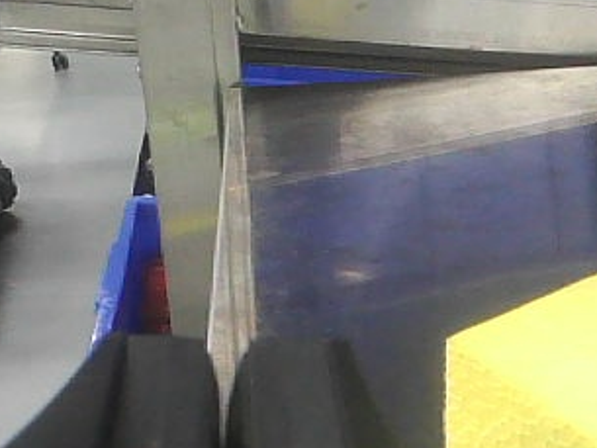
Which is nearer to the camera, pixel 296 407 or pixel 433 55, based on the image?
pixel 296 407

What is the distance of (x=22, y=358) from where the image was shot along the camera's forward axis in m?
1.381

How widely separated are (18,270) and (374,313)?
1.328m

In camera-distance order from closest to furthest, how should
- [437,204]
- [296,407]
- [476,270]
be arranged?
[296,407]
[476,270]
[437,204]

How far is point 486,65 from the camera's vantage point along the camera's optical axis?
2.132 ft

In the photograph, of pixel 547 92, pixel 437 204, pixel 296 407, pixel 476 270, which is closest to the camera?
pixel 296 407

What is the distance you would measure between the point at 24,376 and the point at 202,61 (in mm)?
871

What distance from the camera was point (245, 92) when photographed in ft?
2.009

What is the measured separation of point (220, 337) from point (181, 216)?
288mm

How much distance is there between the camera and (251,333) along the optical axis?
0.372 meters

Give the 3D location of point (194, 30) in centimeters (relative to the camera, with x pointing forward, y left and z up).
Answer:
(59.6, 6.5, 12.2)

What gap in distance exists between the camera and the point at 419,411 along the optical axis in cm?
33.1

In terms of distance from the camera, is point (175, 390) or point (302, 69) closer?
point (175, 390)

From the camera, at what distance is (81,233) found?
5.665 feet

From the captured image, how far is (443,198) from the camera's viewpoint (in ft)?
1.546

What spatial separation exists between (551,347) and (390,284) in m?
0.142

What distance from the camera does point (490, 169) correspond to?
1.647 ft

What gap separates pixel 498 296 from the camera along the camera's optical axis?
39.4 centimetres

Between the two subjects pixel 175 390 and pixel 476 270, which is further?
pixel 476 270

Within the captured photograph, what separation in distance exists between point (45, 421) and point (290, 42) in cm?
55.6

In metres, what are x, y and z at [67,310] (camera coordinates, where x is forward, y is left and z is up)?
(1.499, 0.363, -0.136)

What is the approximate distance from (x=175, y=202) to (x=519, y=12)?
0.838 feet

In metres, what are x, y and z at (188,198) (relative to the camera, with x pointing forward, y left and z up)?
(0.647, 0.074, 0.017)
